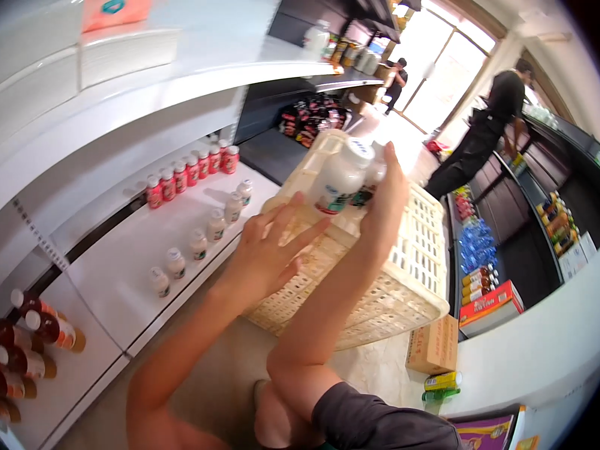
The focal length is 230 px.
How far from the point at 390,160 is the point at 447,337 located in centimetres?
110.8

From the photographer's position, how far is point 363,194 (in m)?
0.336

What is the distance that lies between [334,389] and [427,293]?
0.221m

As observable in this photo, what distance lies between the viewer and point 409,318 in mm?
413

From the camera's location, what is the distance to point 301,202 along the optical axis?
325mm

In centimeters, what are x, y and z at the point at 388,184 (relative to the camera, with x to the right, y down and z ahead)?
(11.1, -5.1, 27.3)

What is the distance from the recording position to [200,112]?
688 millimetres

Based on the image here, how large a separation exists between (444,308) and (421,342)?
0.733 meters

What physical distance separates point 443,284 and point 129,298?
31.30 inches

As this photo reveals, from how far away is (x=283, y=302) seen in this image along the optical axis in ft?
1.847

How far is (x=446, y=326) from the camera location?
3.076ft

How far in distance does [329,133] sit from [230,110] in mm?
486

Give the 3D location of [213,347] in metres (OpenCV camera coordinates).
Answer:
(-0.294, 0.436, 0.691)

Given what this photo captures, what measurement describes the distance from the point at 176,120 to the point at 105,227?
44.7 centimetres

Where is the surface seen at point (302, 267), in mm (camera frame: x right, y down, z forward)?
(5, 79, 427)

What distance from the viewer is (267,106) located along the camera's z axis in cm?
107.3

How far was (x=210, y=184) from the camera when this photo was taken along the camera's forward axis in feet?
2.889

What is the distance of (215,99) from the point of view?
2.289ft
